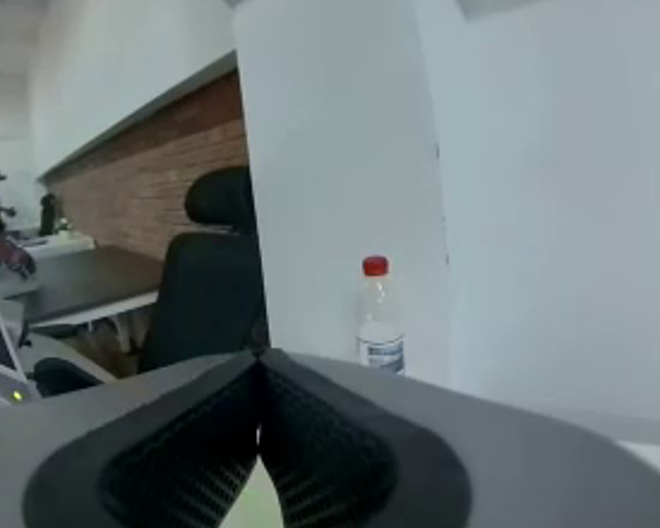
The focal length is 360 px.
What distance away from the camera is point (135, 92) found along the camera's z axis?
3.487ft

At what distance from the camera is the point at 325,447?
88 mm

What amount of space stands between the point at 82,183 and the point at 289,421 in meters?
2.769

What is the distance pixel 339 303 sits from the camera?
1.937ft

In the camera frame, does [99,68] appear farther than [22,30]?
No

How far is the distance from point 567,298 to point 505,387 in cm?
19.1

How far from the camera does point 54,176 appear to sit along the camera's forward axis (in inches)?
118.45

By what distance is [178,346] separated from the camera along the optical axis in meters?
0.920

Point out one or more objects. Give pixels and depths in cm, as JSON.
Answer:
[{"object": "bottle", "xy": [380, 320], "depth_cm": 46.1}]

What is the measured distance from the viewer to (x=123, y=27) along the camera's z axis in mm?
1031

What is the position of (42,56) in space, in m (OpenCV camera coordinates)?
(-2.579, -1.768, 2.236)

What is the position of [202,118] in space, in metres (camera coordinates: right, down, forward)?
(-0.395, -0.449, 1.024)

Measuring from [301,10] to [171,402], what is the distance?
0.580 meters

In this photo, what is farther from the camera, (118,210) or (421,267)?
(118,210)

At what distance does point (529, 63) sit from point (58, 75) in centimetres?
278.6

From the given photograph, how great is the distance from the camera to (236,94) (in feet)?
2.925

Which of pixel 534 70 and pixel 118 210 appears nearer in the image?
pixel 534 70

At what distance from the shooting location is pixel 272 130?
0.592 metres
